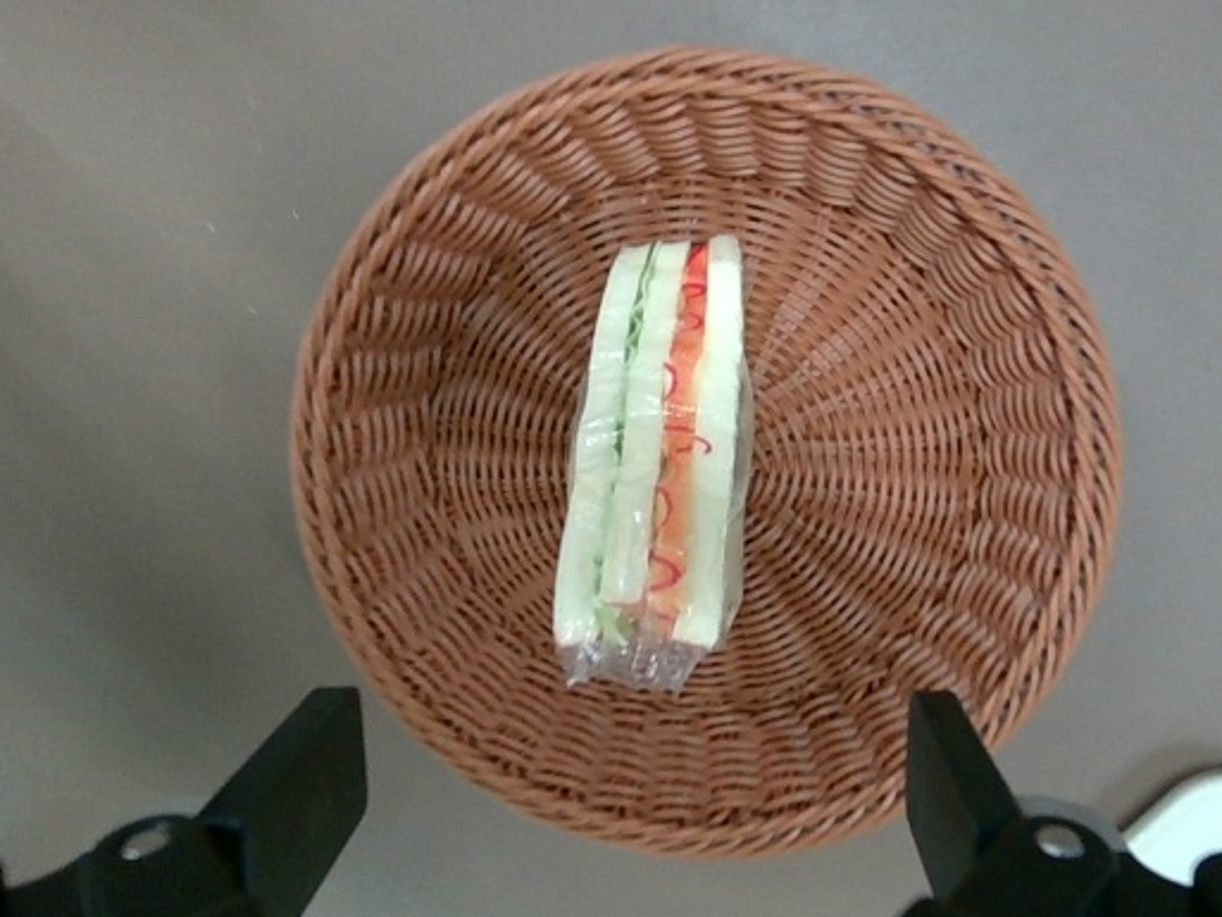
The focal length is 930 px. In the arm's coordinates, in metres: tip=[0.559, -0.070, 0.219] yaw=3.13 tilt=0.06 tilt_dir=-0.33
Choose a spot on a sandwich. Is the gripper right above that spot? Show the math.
Sandwich: at (653, 465)
Going straight down, the gripper lands at: (689, 537)
Gap right in the picture ~ -0.011 m
Gap up in the picture ~ 0.019 m
Picture right, in the arm's axes = (cos(yaw), sin(yaw)) = (cos(3.13), sin(3.13)) = (-1.000, 0.012)
Picture up, in the arm's axes = (-sin(yaw), cos(yaw)) = (-0.012, -1.000)
Move = gap right * picture right + gap up * picture up = -0.011 * (-1.000, 0.012) + 0.019 * (-0.012, -1.000) = (0.011, -0.019) m
New position = tip + move = (0.559, -0.070) + (0.011, -0.019) = (0.570, -0.089) m
Length of the move = sqrt(0.011**2 + (-0.019)**2) = 0.022 m
Lined up (within 0.02 m)? 0.022 >= 0.02, so no
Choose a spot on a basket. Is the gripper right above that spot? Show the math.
Basket: at (944, 420)
Going straight down, the gripper lands at: (689, 537)
Gap right in the picture ~ 0.092 m
Gap up in the picture ~ 0.017 m
Picture right, in the arm's axes = (cos(yaw), sin(yaw)) = (cos(3.13), sin(3.13)) = (-1.000, 0.012)
Picture up, in the arm's axes = (-sin(yaw), cos(yaw)) = (-0.012, -1.000)
Move = gap right * picture right + gap up * picture up = 0.092 * (-1.000, 0.012) + 0.017 * (-0.012, -1.000) = (-0.092, -0.016) m
New position = tip + move = (0.559, -0.070) + (-0.092, -0.016) = (0.467, -0.086) m
Length of the move = sqrt((-0.092)**2 + (-0.016)**2) = 0.093 m
Lined up (within 0.02 m)? 0.093 >= 0.02, so no
